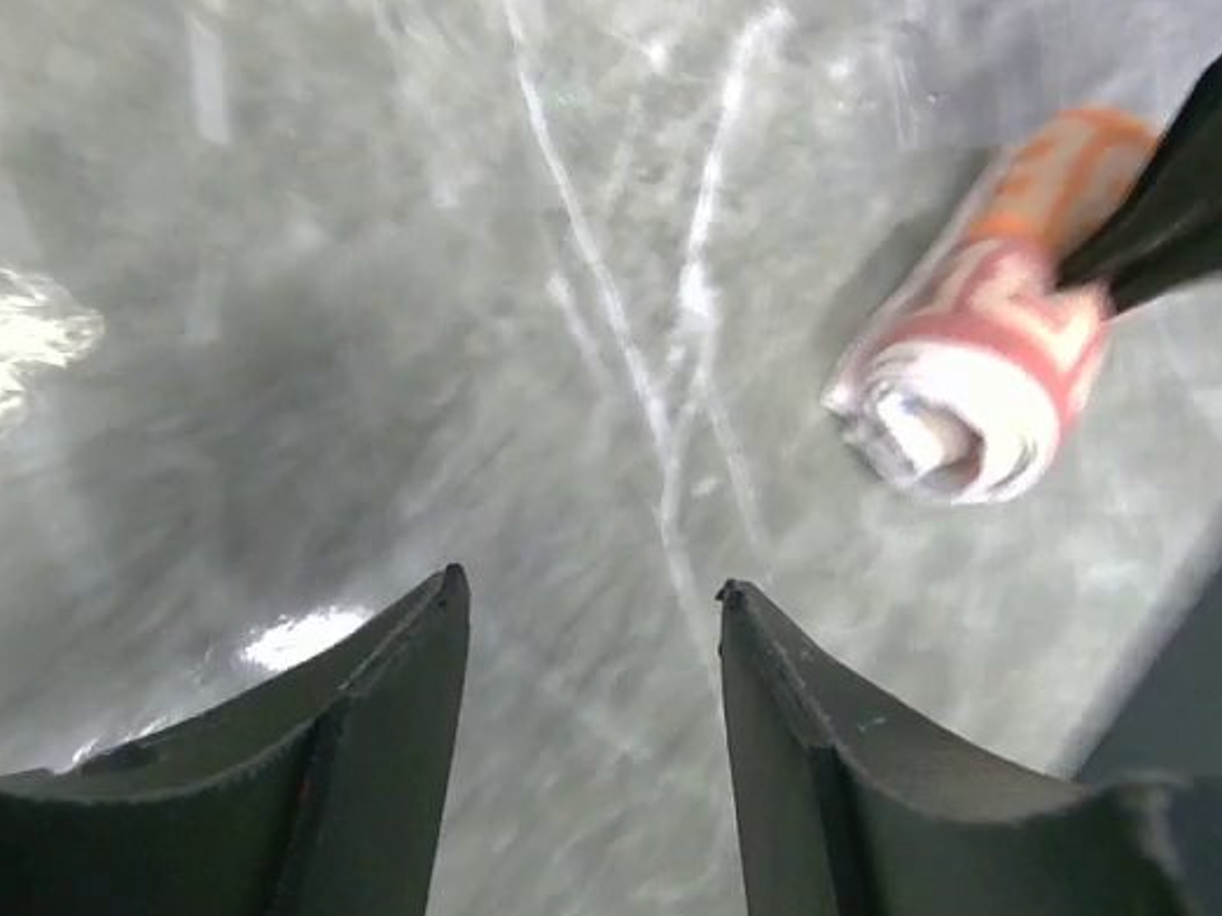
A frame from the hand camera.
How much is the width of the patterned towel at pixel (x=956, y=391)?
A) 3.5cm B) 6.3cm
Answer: B)
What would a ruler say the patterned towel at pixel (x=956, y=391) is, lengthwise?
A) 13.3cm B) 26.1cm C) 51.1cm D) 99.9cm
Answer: A)
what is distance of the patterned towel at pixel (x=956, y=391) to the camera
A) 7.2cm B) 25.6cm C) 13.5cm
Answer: B)
